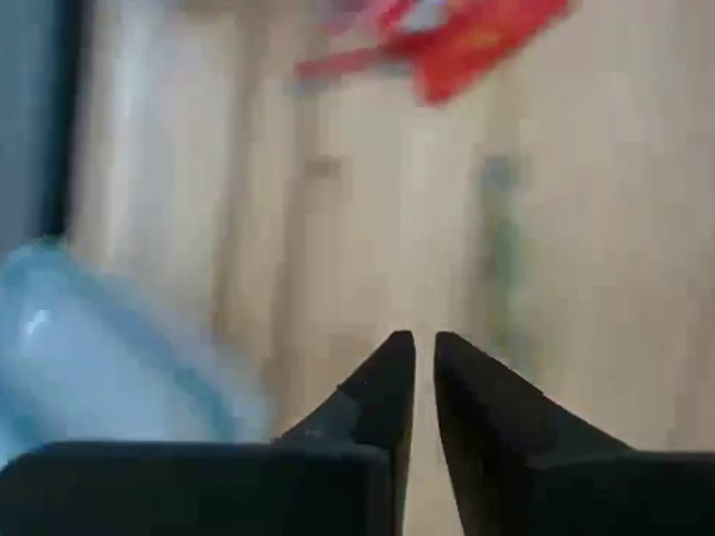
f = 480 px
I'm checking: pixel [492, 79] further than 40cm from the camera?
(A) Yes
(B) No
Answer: (B) No
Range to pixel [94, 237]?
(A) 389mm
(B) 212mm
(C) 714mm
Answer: (A) 389mm
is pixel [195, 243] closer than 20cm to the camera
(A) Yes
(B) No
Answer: (B) No
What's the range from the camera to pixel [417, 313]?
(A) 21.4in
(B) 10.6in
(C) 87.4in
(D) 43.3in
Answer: (B) 10.6in
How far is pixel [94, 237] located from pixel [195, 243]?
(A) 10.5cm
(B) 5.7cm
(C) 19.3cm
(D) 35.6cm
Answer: (A) 10.5cm
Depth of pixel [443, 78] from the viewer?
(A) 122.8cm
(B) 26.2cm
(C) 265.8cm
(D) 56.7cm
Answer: (B) 26.2cm
